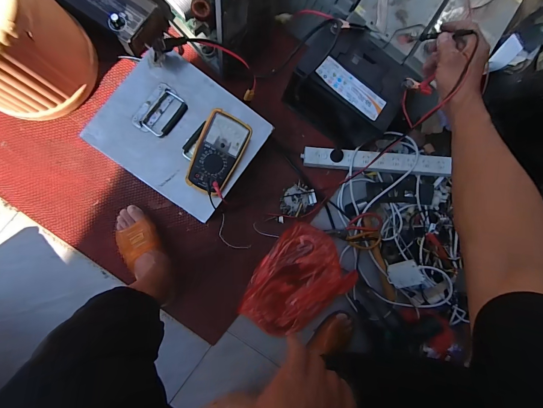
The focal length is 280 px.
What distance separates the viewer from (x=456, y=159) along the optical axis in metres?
0.419

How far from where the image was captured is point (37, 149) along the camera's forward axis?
708 millimetres

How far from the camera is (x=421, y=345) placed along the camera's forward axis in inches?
33.20

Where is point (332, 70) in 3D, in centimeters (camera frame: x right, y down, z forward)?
(13.6, -29.9, 63.1)

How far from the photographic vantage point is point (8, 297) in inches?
27.28

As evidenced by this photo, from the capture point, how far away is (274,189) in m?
0.801

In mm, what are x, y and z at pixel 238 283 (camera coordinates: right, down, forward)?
(-92, 222, 783)

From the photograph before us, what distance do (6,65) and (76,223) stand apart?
362mm

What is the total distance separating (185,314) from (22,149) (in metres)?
0.581

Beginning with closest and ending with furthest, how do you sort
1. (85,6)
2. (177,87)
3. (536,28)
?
(177,87)
(85,6)
(536,28)

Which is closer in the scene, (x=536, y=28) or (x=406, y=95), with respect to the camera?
(x=406, y=95)

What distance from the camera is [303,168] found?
80.9 centimetres

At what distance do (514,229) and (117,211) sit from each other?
789 millimetres

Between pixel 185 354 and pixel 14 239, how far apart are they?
0.516 m

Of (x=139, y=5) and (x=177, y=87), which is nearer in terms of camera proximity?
(x=177, y=87)

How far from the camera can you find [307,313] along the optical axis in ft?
2.586

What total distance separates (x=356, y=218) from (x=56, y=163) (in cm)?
80.8

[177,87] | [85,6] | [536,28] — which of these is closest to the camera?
[177,87]

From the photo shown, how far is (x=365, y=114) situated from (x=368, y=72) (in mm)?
101

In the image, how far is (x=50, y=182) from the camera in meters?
0.715

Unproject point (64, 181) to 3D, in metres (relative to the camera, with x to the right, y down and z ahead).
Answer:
(-0.527, -0.058, 0.718)

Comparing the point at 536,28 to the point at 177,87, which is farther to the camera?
the point at 536,28

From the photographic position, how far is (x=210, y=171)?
1.872 feet
